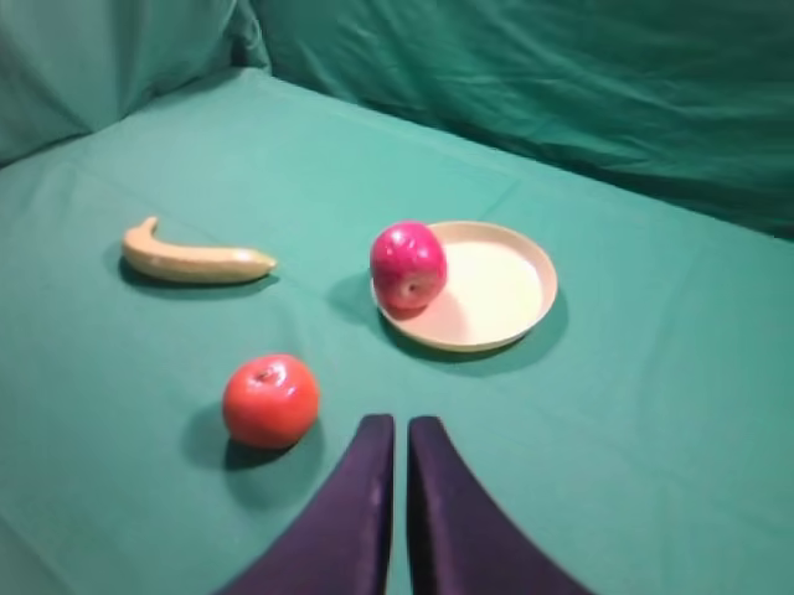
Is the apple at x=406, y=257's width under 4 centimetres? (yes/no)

No

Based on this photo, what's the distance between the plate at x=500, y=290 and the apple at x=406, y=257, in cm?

12.1 centimetres

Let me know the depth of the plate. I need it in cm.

63.6 centimetres

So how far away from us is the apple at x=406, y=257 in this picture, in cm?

56.8 centimetres

